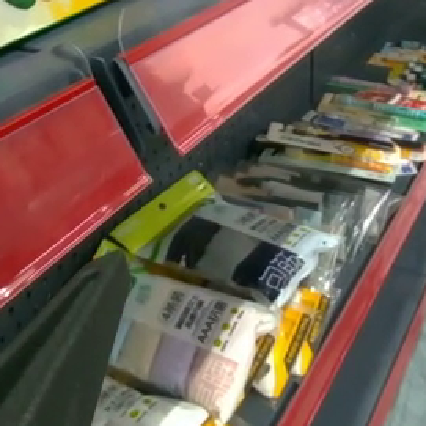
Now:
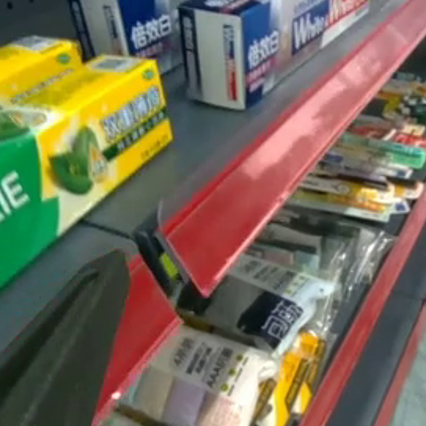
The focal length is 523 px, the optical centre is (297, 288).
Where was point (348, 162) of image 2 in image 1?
[350, 126]
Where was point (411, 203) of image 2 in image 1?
[417, 166]
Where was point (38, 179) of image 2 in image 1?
out of view
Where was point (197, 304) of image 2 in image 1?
[188, 255]
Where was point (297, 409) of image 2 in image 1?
[298, 370]
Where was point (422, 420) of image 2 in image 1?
out of view
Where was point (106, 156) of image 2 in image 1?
out of view
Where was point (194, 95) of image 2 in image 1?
out of view
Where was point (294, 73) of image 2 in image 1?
out of view
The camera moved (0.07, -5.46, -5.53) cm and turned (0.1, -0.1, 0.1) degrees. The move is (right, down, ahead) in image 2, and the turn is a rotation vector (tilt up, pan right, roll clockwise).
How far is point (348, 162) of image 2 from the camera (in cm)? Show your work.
Same point in image 1: (350, 126)
Lens distortion: small
With the camera's turn undone = (350, 126) rotated by (-0.1, 0.1, -0.1) degrees = (351, 127)
Parallax in y = 127 - 162 = -35 px
Pixels from centre = 127 - 288 = -161 px
Depth = (focal length × move down - pixels from centre × move ahead) / parallax = (523 × (-5.46) - (-161) × (-5.53)) / (-35) = (-2855.58 - 890.33) / (-35) = -3745.91 / (-35) = 107.0 cm
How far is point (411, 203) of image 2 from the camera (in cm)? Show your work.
Same point in image 1: (417, 166)
Lens distortion: small
With the camera's turn undone = (417, 166) rotated by (-0.1, 0.1, -0.1) degrees = (418, 167)
Parallax in y = 167 - 203 = -36 px
Pixels from centre = 167 - 288 = -121 px
Depth = (focal length × move down - pixels from centre × move ahead) / parallax = (523 × (-5.46) - (-121) × (-5.53)) / (-36) = (-2855.58 - 669.13) / (-36) = -3524.71 / (-36) = 97.9 cm
